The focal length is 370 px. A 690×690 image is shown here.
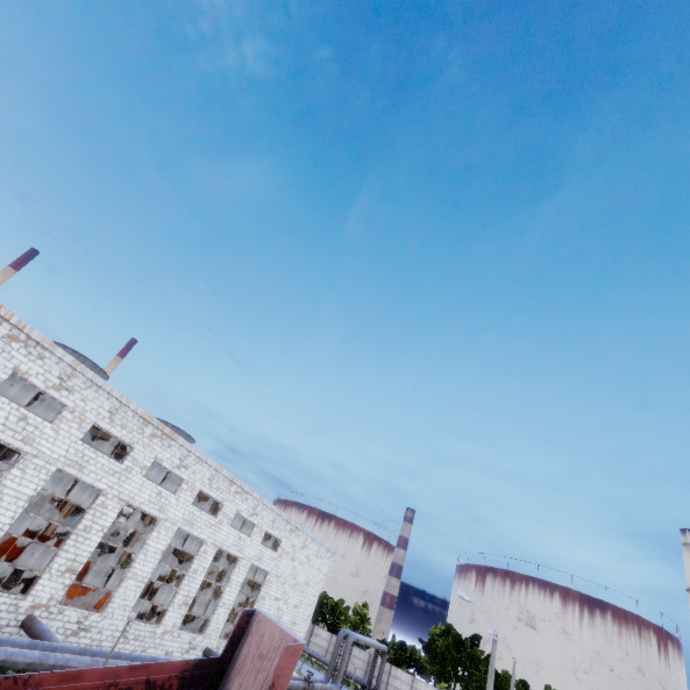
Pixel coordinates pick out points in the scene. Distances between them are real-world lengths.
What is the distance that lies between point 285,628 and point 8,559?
104 feet

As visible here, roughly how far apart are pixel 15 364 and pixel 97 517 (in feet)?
29.7

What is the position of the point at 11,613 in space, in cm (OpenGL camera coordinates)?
(-1513, -1217, -1651)

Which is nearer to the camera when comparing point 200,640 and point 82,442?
point 82,442

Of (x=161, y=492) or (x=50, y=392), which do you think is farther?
(x=161, y=492)

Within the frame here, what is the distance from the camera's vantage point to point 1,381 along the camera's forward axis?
15860 mm

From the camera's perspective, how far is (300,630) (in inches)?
1431

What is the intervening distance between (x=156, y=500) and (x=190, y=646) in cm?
1121

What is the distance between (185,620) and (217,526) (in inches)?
497

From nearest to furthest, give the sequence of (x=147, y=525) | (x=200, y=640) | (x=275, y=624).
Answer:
(x=275, y=624)
(x=200, y=640)
(x=147, y=525)

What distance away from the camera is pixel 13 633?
1661 centimetres

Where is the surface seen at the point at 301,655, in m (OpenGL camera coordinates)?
(-5.86, -41.47, -49.99)

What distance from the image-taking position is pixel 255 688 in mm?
7903

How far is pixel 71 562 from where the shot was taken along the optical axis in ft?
61.0

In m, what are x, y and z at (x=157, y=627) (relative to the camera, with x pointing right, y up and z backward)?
(-11.66, -17.56, -22.94)

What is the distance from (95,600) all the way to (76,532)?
7153 millimetres

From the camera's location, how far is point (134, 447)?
21.2 metres

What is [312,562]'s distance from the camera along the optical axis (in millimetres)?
37724

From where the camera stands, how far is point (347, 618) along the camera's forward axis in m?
56.0

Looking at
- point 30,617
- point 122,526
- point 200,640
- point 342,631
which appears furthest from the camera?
point 122,526

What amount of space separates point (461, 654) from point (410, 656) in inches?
280

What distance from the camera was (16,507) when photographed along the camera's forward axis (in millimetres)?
16532
